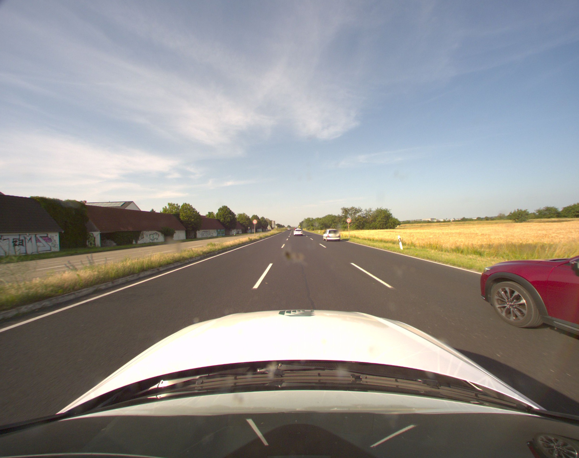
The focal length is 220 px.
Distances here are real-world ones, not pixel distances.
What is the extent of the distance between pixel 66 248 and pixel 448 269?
41648 mm

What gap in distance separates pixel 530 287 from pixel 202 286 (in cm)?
654

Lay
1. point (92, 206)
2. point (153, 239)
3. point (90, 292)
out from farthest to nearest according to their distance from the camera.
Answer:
point (153, 239)
point (92, 206)
point (90, 292)

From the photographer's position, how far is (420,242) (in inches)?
667

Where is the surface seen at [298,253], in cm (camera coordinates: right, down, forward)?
(34, 157, 1331)

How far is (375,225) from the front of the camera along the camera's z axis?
229 ft

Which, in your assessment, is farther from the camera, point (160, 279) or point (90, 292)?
point (160, 279)

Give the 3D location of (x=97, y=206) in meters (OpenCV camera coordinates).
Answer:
(-31.37, -3.37, 34.66)

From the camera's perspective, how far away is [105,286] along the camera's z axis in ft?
19.4

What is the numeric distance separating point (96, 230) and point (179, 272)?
34164mm

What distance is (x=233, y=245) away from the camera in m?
18.2

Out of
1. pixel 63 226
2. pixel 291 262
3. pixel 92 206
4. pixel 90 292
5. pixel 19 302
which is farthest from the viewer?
pixel 92 206

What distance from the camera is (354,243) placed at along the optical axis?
2077cm

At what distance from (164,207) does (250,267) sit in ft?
195

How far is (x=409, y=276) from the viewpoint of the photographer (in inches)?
268

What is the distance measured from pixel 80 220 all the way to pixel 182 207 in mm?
25633

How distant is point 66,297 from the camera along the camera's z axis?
4877 mm

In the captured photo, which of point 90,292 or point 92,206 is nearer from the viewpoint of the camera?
point 90,292

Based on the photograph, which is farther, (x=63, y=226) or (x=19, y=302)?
(x=63, y=226)

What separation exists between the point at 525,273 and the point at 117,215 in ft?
157

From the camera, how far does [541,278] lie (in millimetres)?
2967

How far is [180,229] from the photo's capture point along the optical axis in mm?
52954

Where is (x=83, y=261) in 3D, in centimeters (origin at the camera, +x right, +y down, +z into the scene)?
(-654, 104, 673)
